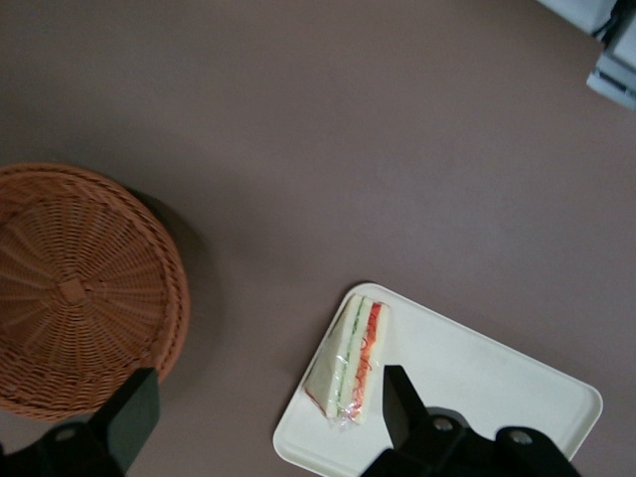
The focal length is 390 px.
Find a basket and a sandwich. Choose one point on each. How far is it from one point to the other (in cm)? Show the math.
Basket: pixel (80, 287), depth ≈ 45.3 cm
Sandwich: pixel (350, 363), depth ≈ 43.1 cm
Difference in the image plane ≈ 32.7 cm
Depth difference = 45.3 - 43.1 = 2.2 cm
Distance = sqrt(difference in the image plane^2 + depth difference^2) = sqrt(32.7^2 + 2.2^2) = 32.8 cm
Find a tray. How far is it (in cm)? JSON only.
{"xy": [486, 384], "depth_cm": 49.9}
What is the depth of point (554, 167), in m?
0.457
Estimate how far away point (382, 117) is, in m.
0.445
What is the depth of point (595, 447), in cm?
51.5
